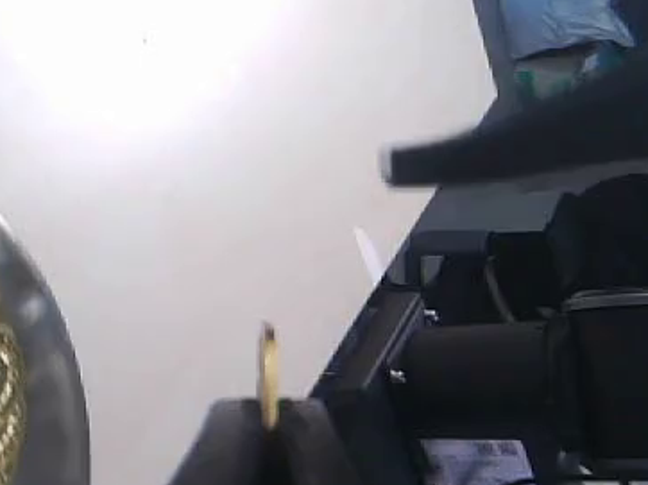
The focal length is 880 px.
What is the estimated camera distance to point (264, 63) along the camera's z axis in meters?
0.490

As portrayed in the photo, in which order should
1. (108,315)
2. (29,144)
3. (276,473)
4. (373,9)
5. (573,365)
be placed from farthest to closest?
(373,9) > (573,365) > (108,315) > (29,144) > (276,473)

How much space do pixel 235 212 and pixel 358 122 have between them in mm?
174

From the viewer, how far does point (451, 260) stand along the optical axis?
6.278 feet

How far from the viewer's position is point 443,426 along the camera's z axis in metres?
0.533

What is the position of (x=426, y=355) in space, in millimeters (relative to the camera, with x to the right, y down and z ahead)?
(62, 69, 543)

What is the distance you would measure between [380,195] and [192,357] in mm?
244

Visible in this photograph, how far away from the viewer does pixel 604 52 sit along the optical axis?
157.85 inches

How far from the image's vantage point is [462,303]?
1921 millimetres

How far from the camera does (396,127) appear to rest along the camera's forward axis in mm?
648

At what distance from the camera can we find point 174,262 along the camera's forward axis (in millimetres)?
396

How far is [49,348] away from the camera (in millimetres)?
307

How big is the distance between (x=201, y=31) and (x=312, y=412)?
35.4cm

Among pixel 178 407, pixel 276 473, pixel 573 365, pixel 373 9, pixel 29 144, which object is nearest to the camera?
pixel 276 473

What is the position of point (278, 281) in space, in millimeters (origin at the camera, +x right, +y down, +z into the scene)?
(-25, 21, 474)

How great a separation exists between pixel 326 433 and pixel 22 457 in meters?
0.228

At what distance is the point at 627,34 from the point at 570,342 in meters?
3.771

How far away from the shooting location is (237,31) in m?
0.469

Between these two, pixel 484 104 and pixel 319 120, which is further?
pixel 484 104

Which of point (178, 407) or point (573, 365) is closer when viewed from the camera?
point (178, 407)

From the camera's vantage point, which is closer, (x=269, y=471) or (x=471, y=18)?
(x=269, y=471)

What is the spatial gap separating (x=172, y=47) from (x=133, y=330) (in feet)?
0.456

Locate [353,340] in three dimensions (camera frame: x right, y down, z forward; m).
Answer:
(0.018, 0.061, 0.549)
